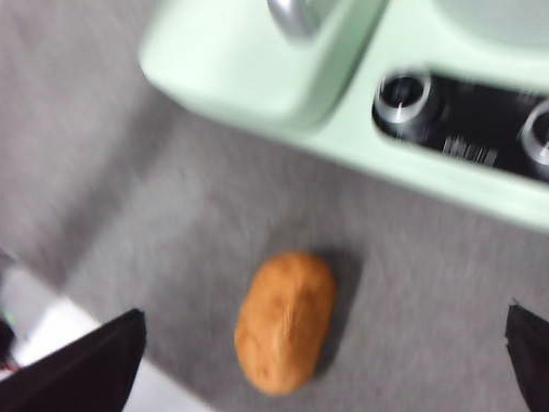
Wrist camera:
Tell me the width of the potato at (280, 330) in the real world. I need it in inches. 2.3 inches.
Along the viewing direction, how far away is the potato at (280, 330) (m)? 0.297 metres.
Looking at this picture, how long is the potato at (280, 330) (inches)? 3.5 inches.
